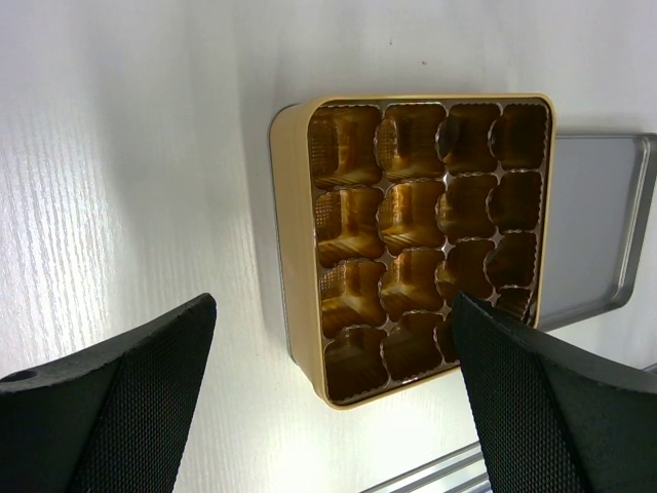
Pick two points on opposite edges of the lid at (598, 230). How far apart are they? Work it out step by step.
Real size ≈ 19.1 cm
Edges: (590, 317), (608, 135)
Apparent size = √((608 - 590)² + (317 - 135)²) = 183 px
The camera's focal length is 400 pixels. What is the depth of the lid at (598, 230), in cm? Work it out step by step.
Depth = focal length × real size / apparent size = 400 × 19.1 / 183 = 41.7 cm
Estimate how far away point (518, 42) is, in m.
0.31
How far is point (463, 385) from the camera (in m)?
0.37
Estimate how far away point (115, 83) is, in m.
0.20
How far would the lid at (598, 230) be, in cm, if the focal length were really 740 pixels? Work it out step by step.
Depth = focal length × real size / apparent size = 740 × 19.1 / 183 = 77.2 cm
